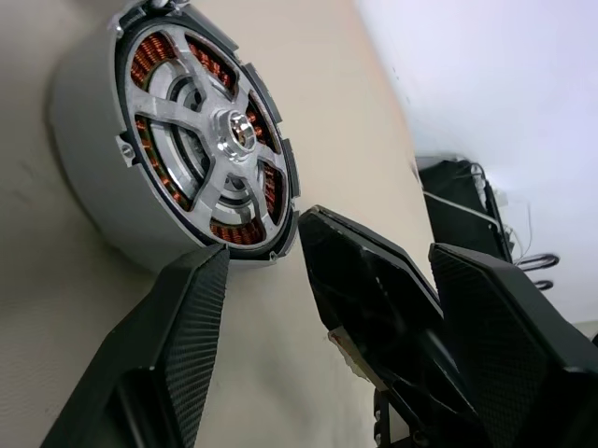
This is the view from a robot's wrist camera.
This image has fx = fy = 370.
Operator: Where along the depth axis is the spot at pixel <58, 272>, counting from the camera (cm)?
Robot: about 9.4 cm
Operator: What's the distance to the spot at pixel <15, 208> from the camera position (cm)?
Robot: about 8.9 cm
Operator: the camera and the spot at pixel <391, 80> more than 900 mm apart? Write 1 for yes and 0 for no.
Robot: 0
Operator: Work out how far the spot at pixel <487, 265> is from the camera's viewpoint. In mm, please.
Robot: about 77 mm
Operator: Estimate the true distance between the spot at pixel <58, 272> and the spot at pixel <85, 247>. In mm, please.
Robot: about 10 mm
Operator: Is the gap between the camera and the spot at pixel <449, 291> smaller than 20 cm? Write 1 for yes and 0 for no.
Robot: 1
